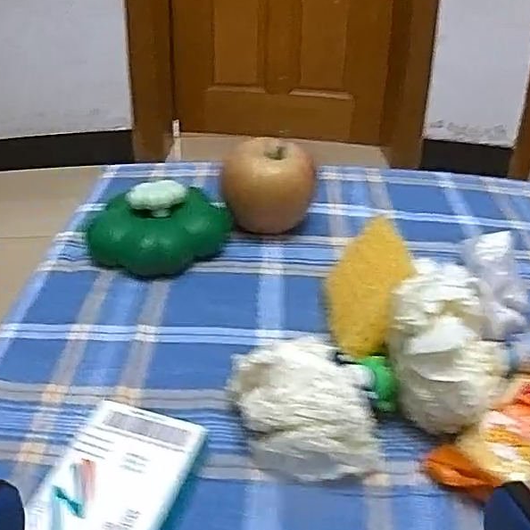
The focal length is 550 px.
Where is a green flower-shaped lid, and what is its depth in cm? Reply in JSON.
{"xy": [159, 228], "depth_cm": 33.6}
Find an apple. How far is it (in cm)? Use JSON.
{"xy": [268, 184], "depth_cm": 34.9}
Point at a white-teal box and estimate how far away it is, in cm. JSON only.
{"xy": [114, 509], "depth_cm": 18.9}
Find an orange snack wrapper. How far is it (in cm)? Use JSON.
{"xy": [502, 443], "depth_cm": 21.1}
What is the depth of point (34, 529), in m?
0.180
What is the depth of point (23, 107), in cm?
167.9
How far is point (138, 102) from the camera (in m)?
1.697
